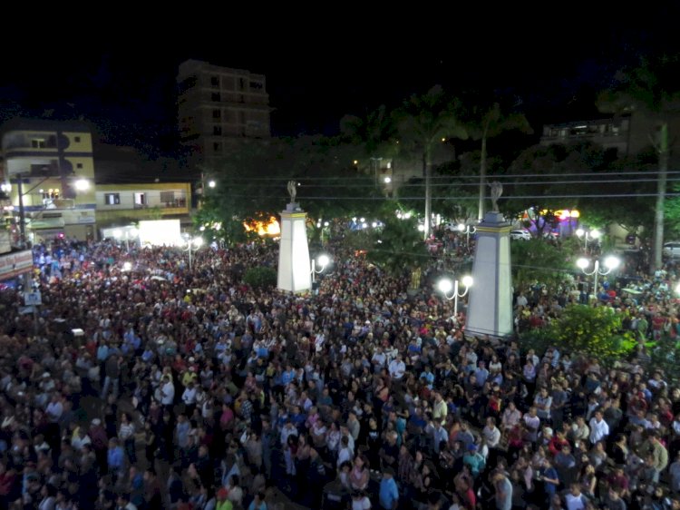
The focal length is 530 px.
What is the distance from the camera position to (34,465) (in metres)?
7.97

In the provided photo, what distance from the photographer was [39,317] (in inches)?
634

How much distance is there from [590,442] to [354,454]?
12.2 ft

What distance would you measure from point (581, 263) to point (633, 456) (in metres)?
12.5

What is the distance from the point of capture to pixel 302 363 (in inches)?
474

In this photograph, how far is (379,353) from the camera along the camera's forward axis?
11.7 m

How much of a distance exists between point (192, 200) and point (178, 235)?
14.1 m

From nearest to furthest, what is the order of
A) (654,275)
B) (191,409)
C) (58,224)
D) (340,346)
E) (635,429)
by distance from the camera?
1. (635,429)
2. (191,409)
3. (340,346)
4. (654,275)
5. (58,224)

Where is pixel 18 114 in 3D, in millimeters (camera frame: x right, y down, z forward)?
(-28760, -12534, 47250)

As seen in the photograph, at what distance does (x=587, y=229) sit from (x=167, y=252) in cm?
2424

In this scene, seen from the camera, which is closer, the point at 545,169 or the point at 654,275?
the point at 654,275

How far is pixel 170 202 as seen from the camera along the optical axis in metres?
44.4

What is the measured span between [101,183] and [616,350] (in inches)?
1510

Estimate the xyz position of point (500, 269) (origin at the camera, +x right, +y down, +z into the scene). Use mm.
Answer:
(4482, 394, 14789)

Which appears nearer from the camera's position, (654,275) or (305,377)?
(305,377)

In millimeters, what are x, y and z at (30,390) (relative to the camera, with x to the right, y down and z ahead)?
(-6244, 2733, 10648)

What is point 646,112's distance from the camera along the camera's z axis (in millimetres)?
21953

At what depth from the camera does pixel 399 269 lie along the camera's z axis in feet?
72.8

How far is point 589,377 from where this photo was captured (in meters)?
10.0

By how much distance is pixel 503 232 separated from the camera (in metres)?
14.8

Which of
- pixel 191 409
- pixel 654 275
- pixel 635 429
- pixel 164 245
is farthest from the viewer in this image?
pixel 164 245

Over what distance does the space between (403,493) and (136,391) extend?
5871 millimetres

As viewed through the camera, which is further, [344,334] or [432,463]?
[344,334]
